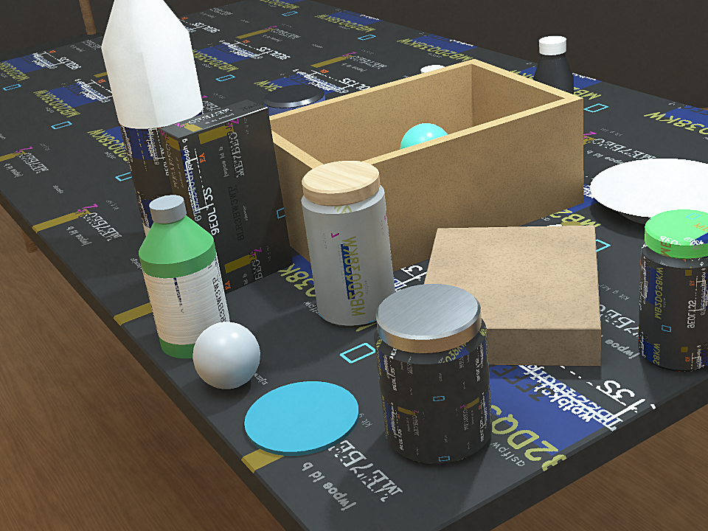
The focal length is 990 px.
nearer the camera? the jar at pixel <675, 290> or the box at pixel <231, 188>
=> The jar.
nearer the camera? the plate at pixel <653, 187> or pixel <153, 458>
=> The plate at pixel <653, 187>.
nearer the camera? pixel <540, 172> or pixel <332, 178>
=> Pixel <332, 178>.
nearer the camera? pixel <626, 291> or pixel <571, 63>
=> Pixel <626, 291>.
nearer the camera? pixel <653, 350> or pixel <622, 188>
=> Pixel <653, 350>.
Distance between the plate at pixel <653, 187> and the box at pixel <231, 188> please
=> 46.6cm.
